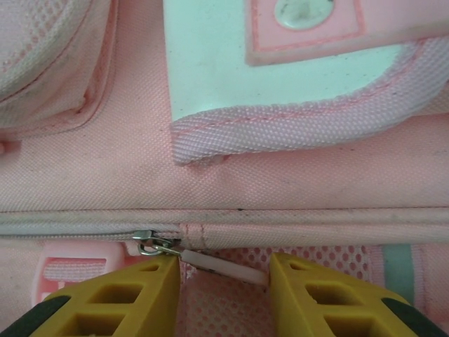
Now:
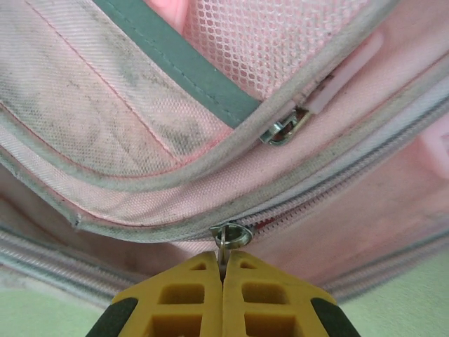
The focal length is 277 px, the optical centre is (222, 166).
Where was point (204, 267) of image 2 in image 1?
on the gripper
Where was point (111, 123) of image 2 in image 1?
out of view
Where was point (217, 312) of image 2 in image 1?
on the gripper
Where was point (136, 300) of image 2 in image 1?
on the gripper
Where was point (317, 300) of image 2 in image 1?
on the gripper
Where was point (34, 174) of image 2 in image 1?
out of view
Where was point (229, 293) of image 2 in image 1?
on the gripper
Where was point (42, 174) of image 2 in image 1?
out of view
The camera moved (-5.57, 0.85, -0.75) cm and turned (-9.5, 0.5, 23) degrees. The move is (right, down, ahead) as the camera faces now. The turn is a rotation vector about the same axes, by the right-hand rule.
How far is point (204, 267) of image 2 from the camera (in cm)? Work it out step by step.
Same point in image 1: it moves with the camera, so can't triangulate
Depth by eye ≈ 8.1 cm
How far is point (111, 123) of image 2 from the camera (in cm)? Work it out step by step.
Same point in image 1: out of view, so can't triangulate
Depth by eye ≈ 9.1 cm
